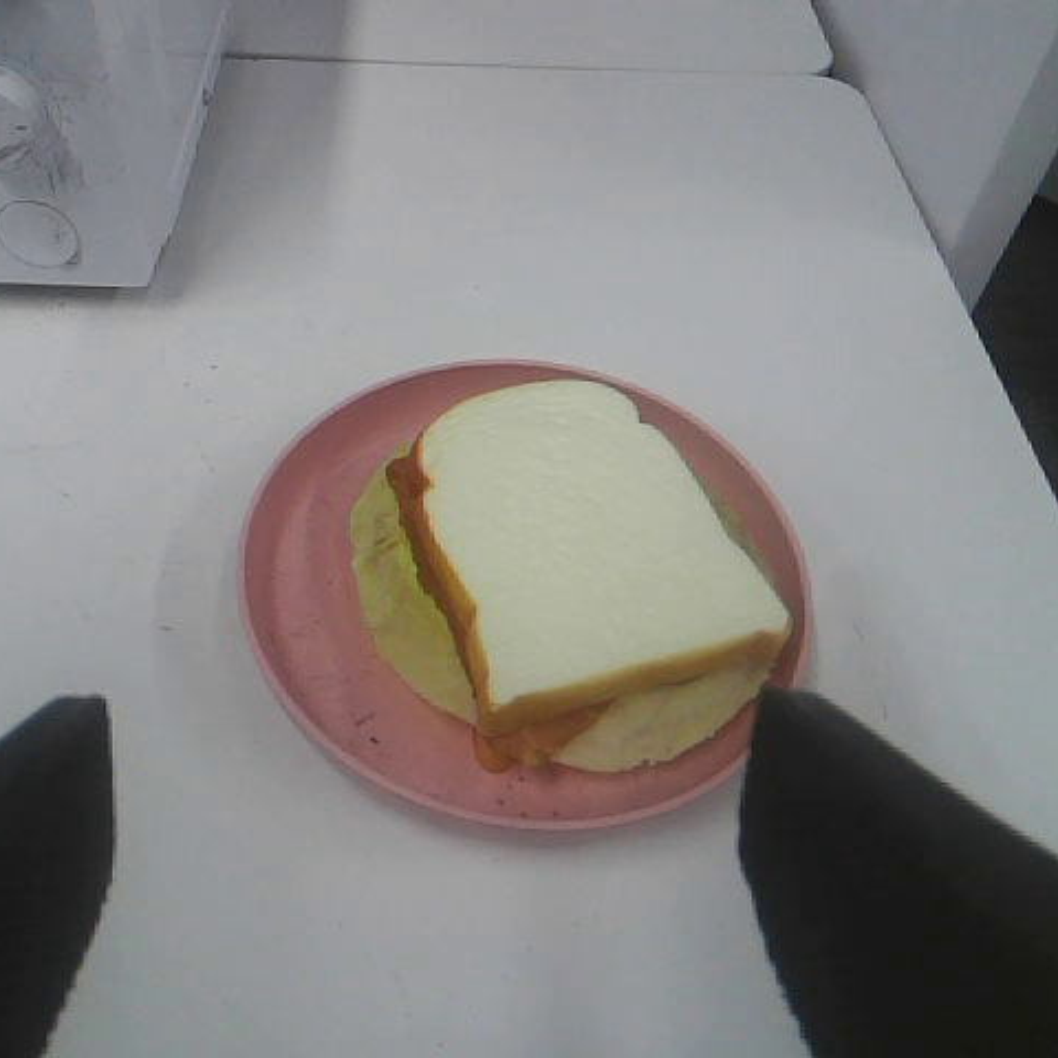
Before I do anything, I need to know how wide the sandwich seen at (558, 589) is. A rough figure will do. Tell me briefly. Around 0.15 metres, I'd say.
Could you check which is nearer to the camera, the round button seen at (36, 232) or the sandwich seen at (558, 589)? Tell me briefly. The sandwich.
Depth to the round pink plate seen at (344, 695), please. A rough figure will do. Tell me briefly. Approximately 0.39 metres.
